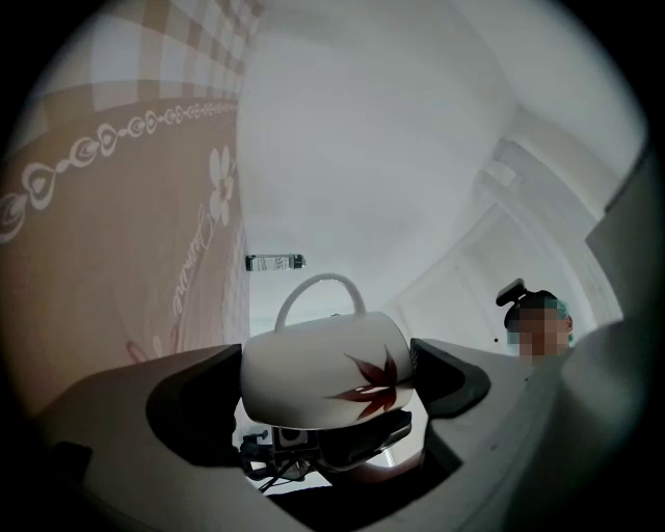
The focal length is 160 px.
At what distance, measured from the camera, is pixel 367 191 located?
0.589 m

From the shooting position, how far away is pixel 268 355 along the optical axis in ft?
0.261

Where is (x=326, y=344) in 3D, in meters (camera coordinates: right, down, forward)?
(-0.003, 0.045, 0.082)

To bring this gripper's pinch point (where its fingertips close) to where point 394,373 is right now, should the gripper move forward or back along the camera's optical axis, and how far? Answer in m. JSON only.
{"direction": "back", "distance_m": 0.032}

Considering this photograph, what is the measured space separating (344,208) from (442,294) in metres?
2.295

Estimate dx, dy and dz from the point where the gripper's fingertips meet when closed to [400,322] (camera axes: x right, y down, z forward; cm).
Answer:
(131.7, 109.3, 270.9)

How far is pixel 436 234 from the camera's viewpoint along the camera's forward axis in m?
1.040

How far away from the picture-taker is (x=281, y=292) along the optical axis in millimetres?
1044

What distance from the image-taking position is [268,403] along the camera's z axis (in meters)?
0.067

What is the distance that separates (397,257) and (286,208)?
2.926 ft

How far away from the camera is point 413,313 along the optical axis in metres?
2.579

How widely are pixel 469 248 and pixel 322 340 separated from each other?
2.447m

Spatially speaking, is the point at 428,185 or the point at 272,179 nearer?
the point at 272,179

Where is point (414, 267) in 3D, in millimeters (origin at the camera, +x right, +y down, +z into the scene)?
(797, 33, 1434)

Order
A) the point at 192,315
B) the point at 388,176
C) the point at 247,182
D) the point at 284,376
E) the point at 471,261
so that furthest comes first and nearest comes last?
the point at 471,261 → the point at 388,176 → the point at 247,182 → the point at 192,315 → the point at 284,376

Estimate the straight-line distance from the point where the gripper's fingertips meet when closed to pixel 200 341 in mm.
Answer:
201

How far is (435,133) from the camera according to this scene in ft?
1.379

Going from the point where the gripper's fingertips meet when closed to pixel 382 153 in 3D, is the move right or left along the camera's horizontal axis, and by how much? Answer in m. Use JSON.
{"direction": "right", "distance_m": 0.167}

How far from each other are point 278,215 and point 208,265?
0.396 m

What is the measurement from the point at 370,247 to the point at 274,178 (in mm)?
653

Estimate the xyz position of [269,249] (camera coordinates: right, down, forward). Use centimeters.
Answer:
(-29.4, -6.7, 69.8)

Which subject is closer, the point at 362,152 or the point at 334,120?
the point at 334,120

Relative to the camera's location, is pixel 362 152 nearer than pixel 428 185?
Yes

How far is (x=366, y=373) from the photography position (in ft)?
0.246

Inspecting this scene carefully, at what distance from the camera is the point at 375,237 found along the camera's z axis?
856 mm

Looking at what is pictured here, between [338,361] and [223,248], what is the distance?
1.148ft

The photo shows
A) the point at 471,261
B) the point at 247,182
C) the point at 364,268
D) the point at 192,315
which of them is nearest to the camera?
the point at 192,315
